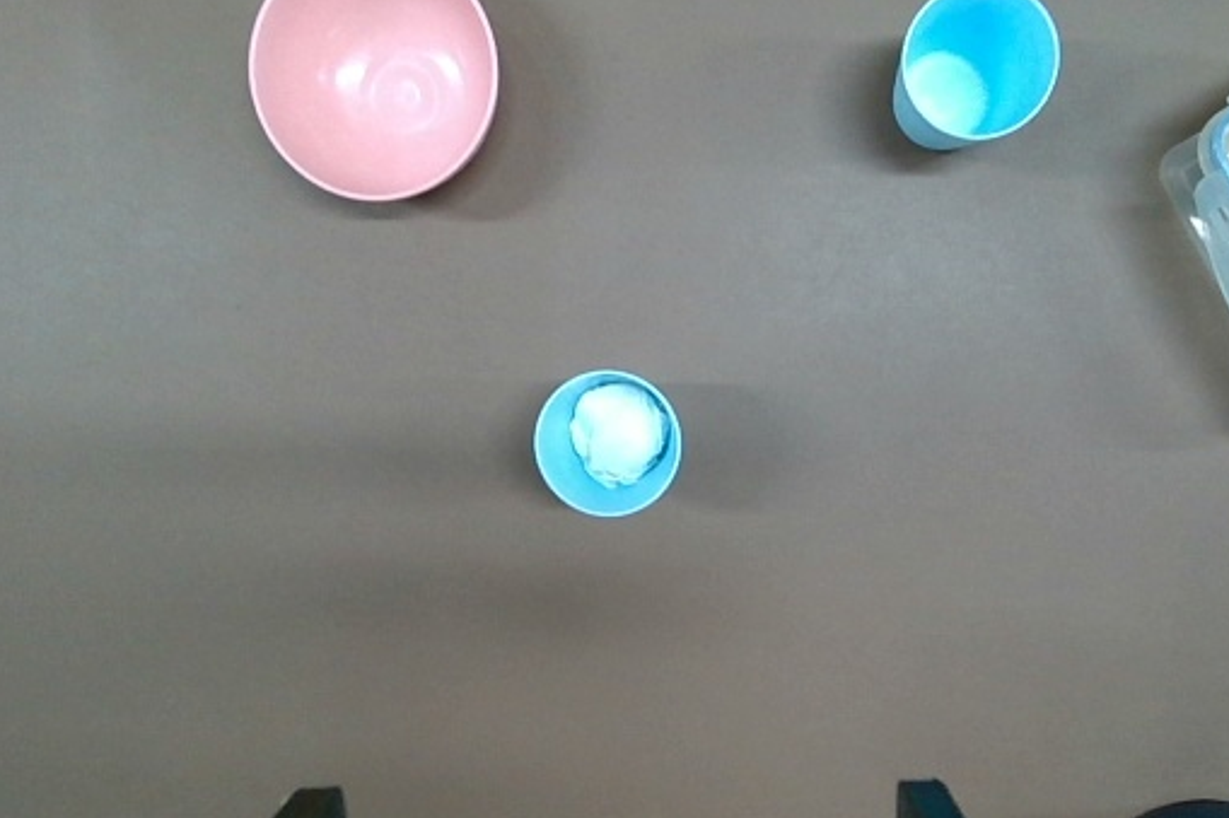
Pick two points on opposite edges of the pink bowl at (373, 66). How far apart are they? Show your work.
Real size ≈ 13.4 cm
Edges: (249, 68), (496, 68)
Apparent size = 496 − 249 = 247 px
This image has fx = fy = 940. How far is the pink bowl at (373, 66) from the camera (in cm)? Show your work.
Distance = focal length × real size ÷ apparent size = 940 × 13.4 ÷ 247 = 51.0 cm
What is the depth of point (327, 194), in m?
0.558
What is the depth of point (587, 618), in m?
0.585
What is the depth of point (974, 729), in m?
0.583
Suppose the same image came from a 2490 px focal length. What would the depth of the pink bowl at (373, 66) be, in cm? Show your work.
Distance = focal length × real size ÷ apparent size = 2490 × 13.4 ÷ 247 = 135.1 cm
